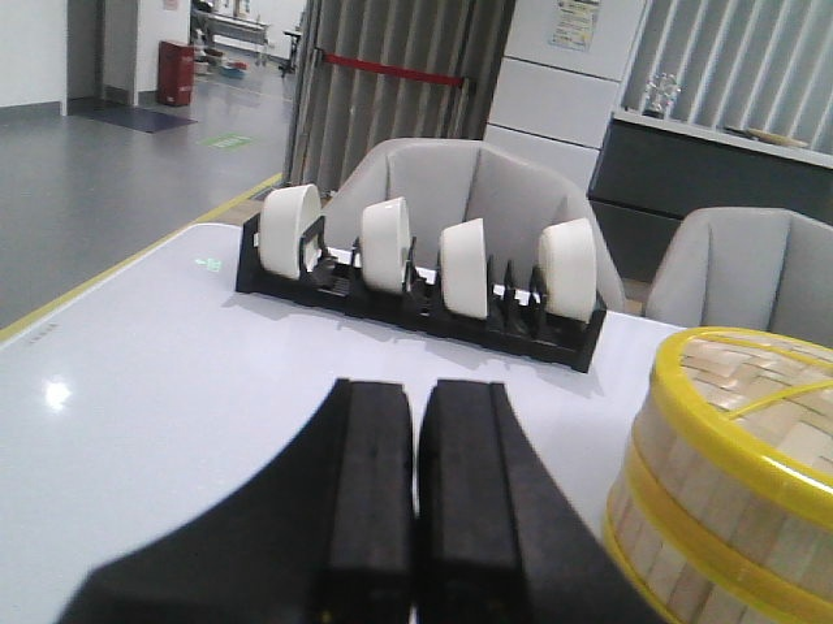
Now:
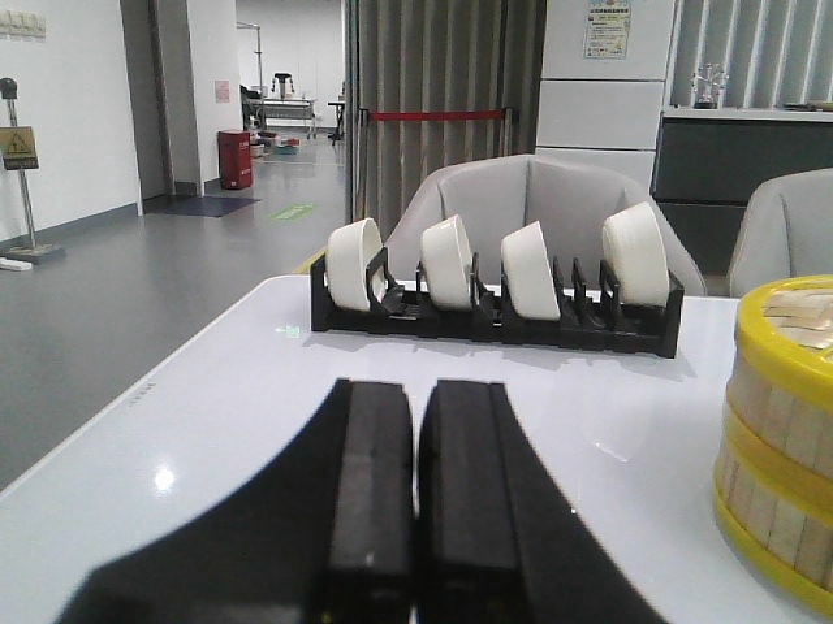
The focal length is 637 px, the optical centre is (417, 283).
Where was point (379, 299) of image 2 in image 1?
[309, 269]
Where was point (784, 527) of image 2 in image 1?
[663, 567]
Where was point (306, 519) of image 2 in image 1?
on the gripper
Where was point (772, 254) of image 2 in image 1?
[690, 279]
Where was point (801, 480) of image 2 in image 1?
[687, 529]
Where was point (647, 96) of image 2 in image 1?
[601, 94]
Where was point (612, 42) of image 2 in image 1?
[577, 32]
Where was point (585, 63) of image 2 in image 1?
[548, 48]
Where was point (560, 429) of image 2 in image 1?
hidden
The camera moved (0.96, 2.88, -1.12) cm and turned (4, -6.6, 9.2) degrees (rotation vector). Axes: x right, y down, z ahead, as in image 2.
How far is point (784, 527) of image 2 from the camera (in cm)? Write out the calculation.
Same point in image 1: (663, 567)
Lens distortion: small
Without the rotation = (663, 567) rotated by (-4, 6.6, -9.2) degrees = (813, 587)
Disparity in y = 587 − 527 = 60 px
Pixels from centre = 587 − 283 = 304 px
Depth = (focal length × move down − pixels from centre × move ahead) / disparity = (637 × 2.88 − 304 × (-1.12)) / 60 = (1834.56 − (-340.48)) / 60 = 2175.04 / 60 = 36.3 cm
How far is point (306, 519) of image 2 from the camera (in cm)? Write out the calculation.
Same point in image 1: it moves with the camera, so can't triangulate
Estimated depth ≈ 7.6 cm
